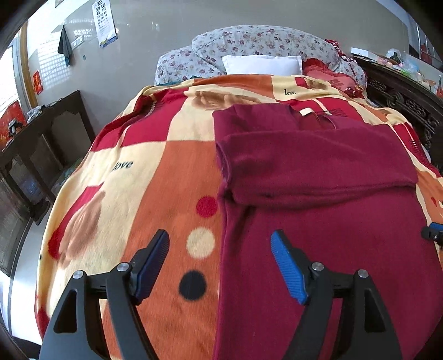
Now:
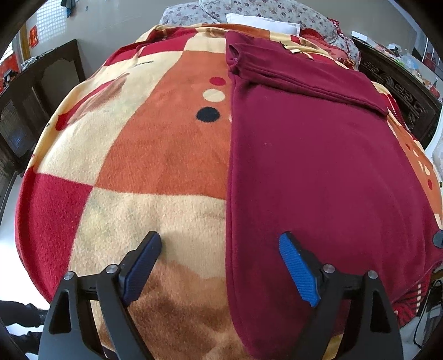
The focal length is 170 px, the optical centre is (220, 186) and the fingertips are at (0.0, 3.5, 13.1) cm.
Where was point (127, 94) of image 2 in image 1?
[104, 237]
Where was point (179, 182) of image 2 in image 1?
out of view
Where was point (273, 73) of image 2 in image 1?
[276, 188]
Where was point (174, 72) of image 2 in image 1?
[154, 192]
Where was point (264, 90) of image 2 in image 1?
[265, 218]
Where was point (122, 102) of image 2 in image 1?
[100, 252]
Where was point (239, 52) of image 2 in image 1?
[229, 163]
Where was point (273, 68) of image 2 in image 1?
[277, 175]
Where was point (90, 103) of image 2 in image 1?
[73, 235]
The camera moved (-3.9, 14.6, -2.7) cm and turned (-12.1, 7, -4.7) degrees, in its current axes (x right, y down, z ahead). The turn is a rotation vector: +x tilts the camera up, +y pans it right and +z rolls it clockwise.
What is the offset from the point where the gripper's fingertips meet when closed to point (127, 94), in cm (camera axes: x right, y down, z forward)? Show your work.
Match in image 1: (104, 237)
Lens distortion: too large to triangulate
Depth ≈ 18.9 cm
Right of the camera ≈ -13.1 cm
Down from the camera ≈ -13.0 cm
Offset = (right, down, depth) - fingertips = (-13.1, -13.0, 18.9) - (0.0, 3.5, 13.1) = (-13.1, -16.5, 5.8) cm
Between the fingers? no
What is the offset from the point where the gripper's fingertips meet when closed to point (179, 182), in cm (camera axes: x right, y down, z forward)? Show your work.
Match in image 1: out of view, so can't triangulate
Depth ≈ 13.7 cm
Right of the camera = (x - centre x) · depth / focal length = (179 - 220) · 13.7 / 170 = -3.3 cm
Down from the camera = (y - centre y) · depth / focal length = (182 - 186) · 13.7 / 170 = -0.3 cm
Offset = (right, down, depth) - fingertips = (-3.3, -0.3, 13.7) - (0.0, 3.5, 13.1) = (-3.3, -3.8, 0.6) cm
Between the fingers? no
